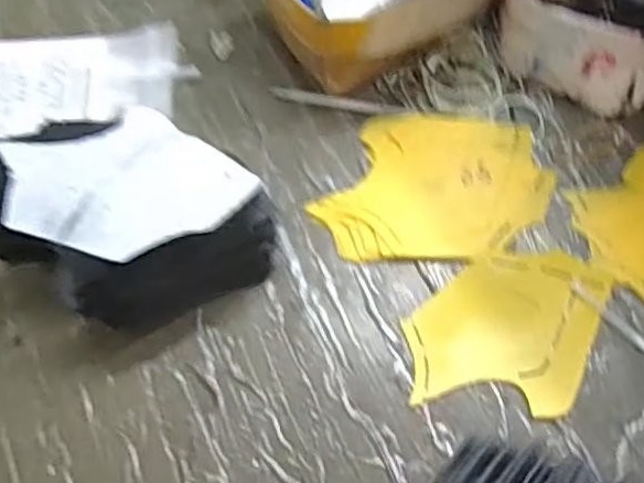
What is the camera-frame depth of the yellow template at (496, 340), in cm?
44.7
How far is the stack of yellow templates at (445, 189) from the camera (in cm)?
49.3
